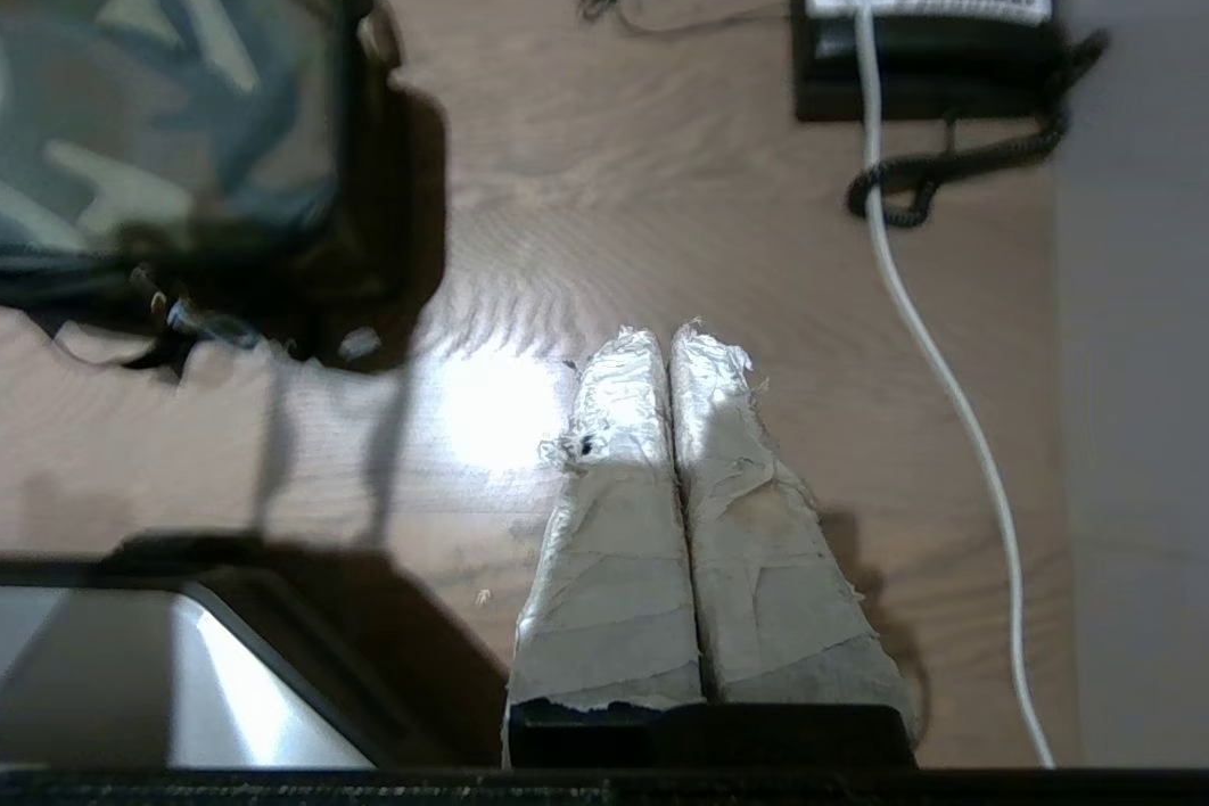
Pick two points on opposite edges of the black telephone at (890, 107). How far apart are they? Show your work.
Physical size ≈ 21.6 cm
Edges: (795, 107), (1066, 107)
Size in the image = 1066 - 795 = 271 px
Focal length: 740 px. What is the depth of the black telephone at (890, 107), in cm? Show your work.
Depth = focal length * physical size / size in the image = 740 * 21.6 / 271 = 59.0 cm
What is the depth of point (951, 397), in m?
0.611
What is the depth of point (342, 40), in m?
0.469
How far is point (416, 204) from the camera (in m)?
0.637
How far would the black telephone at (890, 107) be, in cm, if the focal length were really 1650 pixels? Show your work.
Depth = focal length * physical size / size in the image = 1650 * 21.6 / 271 = 131.5 cm
